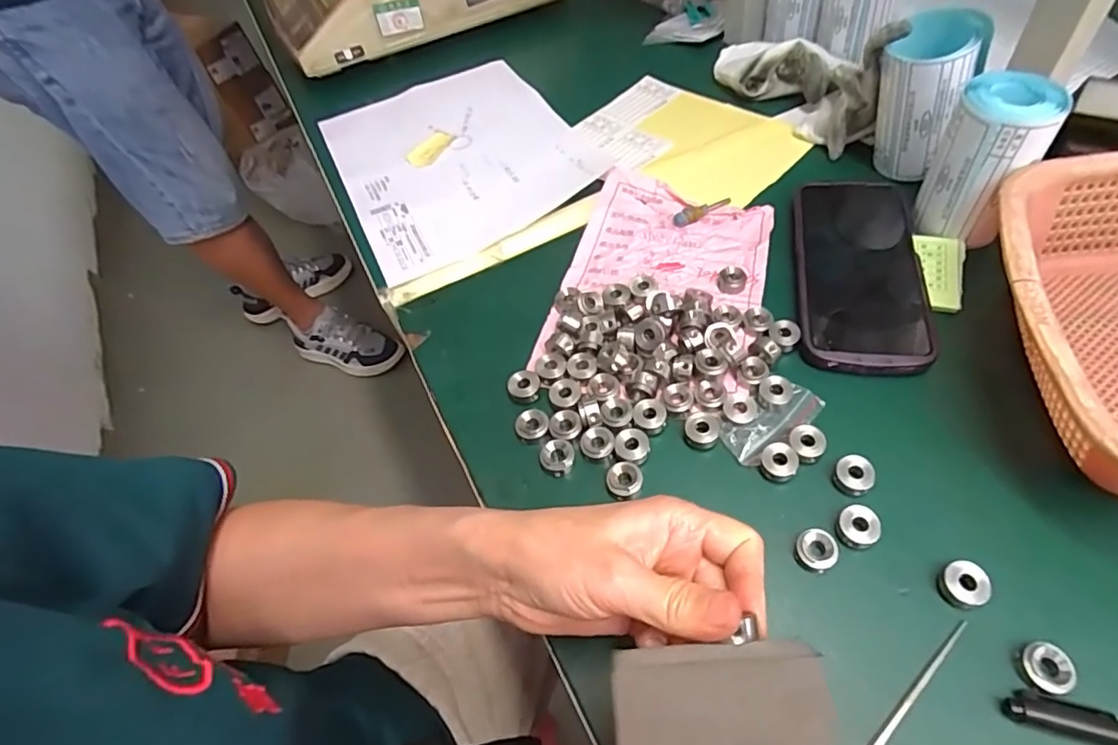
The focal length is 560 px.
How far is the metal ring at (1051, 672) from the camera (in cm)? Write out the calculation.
Edge pixels: (1019, 670), (1076, 670)
Real size ≈ 2.5 cm
Apparent size = 1076 - 1019 = 57 px
Depth = focal length × real size / apparent size = 560 × 2.5 / 57 = 24.6 cm
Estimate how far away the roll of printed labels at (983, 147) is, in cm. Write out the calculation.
Edge pixels: (1031, 73), (943, 237)
Real size ≈ 12.4 cm
Apparent size = √((1031 - 943)² + (237 - 73)²) = 186 px
Depth = focal length × real size / apparent size = 560 × 12.4 / 186 = 37.3 cm
